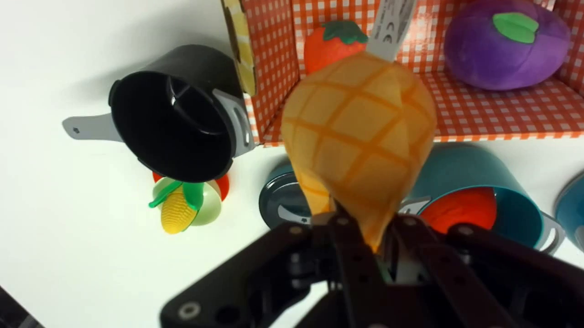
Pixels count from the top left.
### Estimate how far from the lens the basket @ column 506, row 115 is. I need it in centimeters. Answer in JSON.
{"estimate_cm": 25.2}

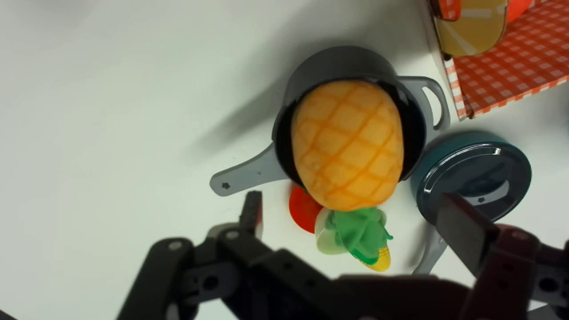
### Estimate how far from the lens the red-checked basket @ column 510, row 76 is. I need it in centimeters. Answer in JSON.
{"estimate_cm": 22.4}

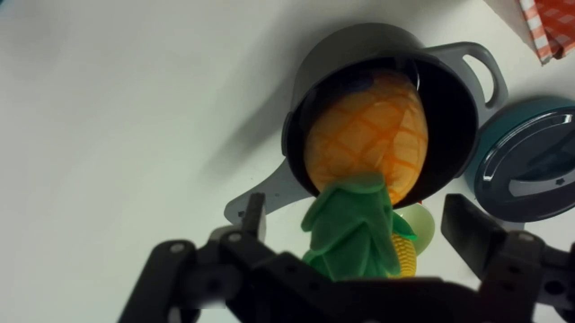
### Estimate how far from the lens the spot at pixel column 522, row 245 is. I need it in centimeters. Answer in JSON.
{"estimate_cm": 11.0}

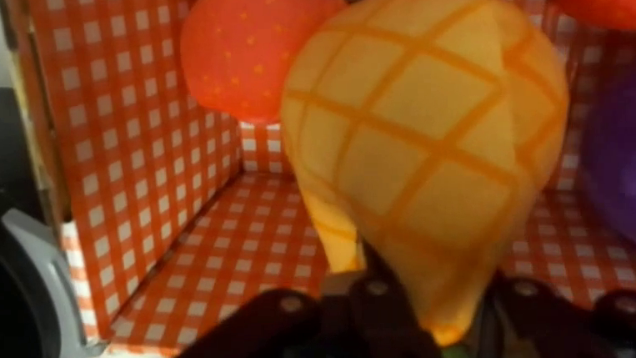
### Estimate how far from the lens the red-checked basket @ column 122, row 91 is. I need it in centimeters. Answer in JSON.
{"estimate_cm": 17.4}

